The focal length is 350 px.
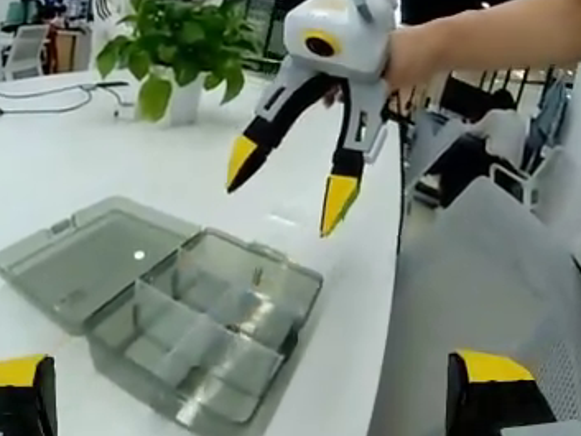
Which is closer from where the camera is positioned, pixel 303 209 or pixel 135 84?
pixel 303 209

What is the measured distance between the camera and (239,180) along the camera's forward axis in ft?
0.95

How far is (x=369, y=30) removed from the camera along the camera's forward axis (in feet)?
0.72

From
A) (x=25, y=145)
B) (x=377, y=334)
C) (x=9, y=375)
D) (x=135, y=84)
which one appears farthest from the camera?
(x=135, y=84)

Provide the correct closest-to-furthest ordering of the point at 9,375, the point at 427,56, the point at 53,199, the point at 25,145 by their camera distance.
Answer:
the point at 9,375 → the point at 427,56 → the point at 53,199 → the point at 25,145

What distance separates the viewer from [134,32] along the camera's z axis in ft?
2.00

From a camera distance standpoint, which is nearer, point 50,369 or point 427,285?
point 50,369

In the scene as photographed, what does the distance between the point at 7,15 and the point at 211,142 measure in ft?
11.77

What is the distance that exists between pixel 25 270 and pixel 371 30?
12.41 inches

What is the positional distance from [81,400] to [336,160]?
25.2cm

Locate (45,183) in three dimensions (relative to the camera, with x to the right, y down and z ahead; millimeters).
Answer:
(-319, -44, 371)

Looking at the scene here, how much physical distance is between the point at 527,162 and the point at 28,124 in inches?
115.43

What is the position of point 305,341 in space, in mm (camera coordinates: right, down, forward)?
(15, 106, 287)

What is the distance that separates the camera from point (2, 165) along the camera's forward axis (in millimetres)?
371

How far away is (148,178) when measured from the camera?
0.46 meters

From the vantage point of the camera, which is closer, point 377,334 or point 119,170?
point 377,334

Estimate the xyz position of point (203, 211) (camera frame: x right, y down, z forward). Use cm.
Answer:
(-11.0, -0.8, 42.8)

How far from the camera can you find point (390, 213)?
0.59 metres

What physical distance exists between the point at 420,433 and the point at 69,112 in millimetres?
822

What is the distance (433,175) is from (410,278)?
273.0 centimetres

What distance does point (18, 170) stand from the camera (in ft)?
1.23

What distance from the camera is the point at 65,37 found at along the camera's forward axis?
3.36m

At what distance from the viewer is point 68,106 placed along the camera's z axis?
0.67m
